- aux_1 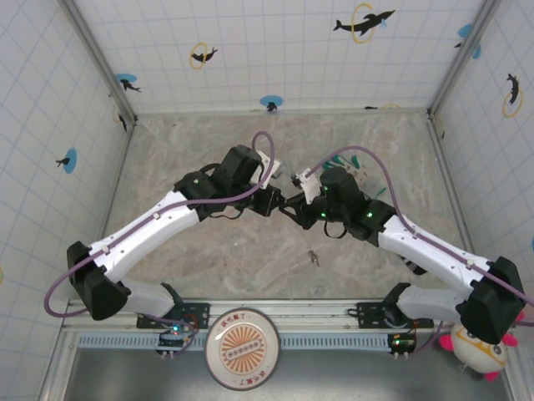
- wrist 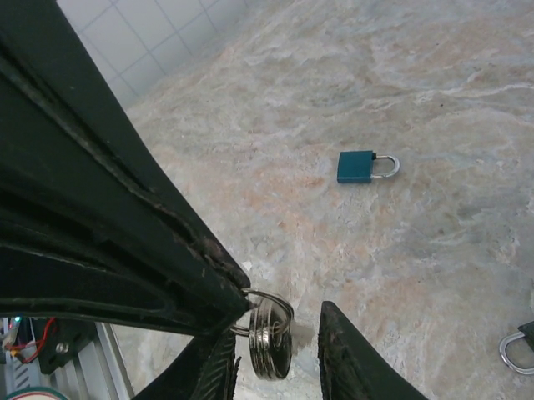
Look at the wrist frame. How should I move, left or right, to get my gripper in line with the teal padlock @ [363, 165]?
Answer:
Right
